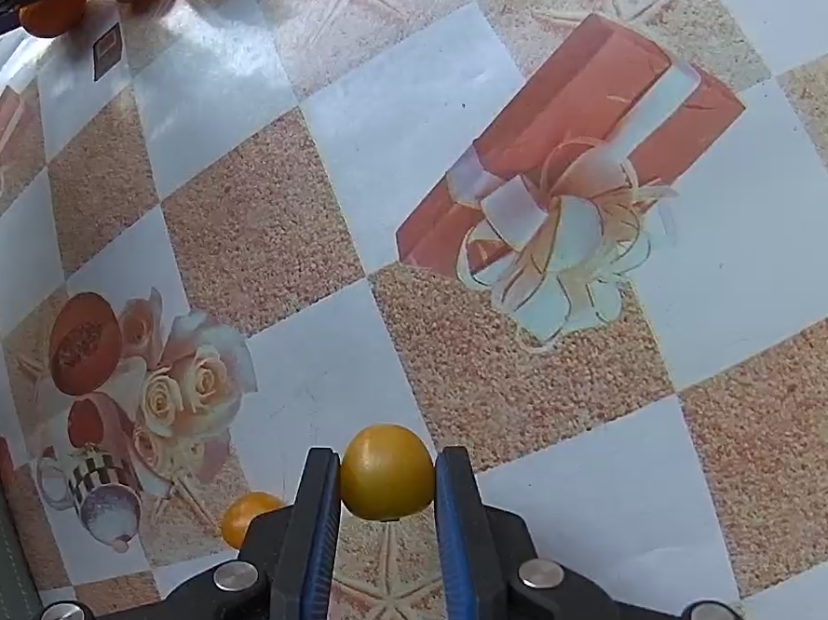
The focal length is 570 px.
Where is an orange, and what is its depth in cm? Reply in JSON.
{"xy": [385, 466], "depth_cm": 11.2}
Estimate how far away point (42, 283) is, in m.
0.23
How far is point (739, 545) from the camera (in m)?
0.12
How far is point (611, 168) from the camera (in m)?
0.14
